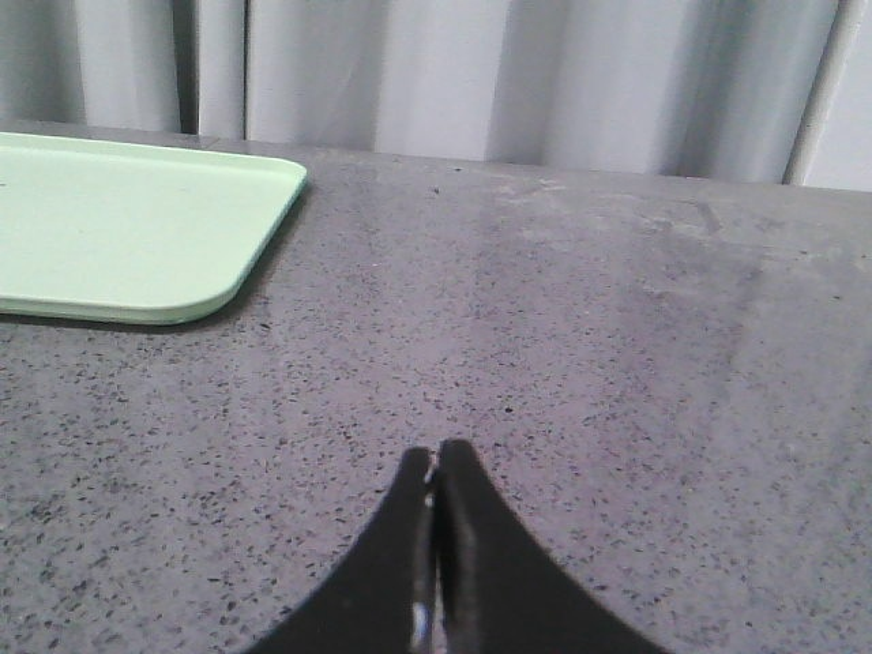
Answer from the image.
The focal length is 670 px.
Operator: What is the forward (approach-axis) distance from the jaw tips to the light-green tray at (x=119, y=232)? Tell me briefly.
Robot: About 0.294 m along the axis.
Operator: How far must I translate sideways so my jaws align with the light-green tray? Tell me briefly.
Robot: I'd say 0.191 m to the left.
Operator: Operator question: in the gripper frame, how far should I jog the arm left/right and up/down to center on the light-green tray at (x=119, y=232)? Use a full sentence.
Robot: Move the gripper 0.191 m to the left and 0.026 m down.
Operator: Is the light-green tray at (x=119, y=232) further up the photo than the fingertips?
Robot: Yes.
